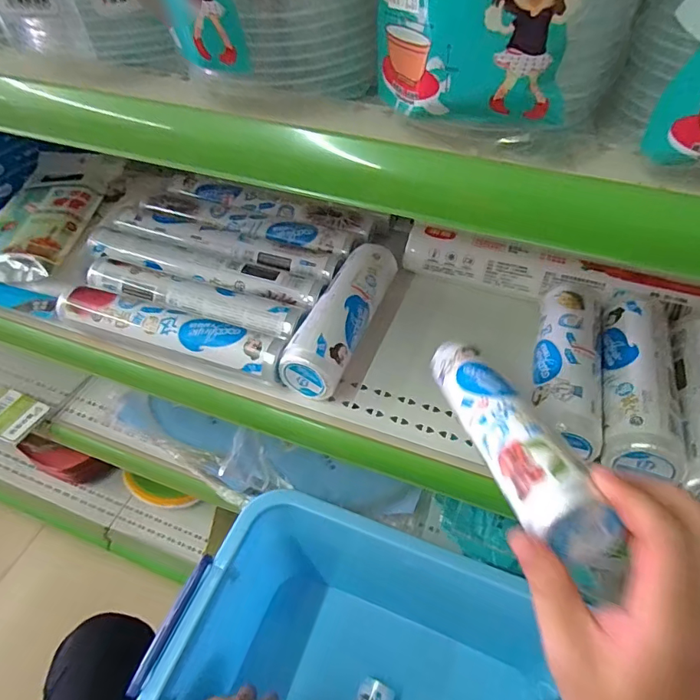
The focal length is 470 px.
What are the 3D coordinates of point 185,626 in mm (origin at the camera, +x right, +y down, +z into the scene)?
(-184, 309, 531)

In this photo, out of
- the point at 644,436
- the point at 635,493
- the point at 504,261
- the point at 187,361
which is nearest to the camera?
the point at 635,493

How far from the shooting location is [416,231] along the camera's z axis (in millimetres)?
572

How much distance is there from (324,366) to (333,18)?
0.899 feet

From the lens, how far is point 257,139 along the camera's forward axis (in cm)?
57.3

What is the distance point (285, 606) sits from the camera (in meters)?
0.772

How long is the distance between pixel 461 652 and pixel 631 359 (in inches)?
21.66

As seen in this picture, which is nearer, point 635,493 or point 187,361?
point 635,493

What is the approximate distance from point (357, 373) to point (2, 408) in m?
0.645

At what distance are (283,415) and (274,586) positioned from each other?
45.5 cm

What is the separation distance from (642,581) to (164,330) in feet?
1.397

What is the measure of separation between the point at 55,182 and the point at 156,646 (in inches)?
22.87

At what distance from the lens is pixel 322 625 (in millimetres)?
760

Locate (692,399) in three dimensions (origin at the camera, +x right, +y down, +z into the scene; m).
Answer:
(0.297, 0.043, 0.409)

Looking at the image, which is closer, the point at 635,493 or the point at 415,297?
the point at 635,493

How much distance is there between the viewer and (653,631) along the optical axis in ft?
0.706

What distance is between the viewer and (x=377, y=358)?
505 millimetres

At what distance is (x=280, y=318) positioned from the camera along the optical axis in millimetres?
484

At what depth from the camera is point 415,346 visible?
1.686ft

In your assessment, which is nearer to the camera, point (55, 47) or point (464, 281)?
point (55, 47)

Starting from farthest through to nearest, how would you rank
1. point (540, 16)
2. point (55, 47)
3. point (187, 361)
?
point (187, 361)
point (55, 47)
point (540, 16)

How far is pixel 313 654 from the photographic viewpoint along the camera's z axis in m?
0.739

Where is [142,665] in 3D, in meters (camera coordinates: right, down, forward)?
(-0.217, 0.331, 0.498)
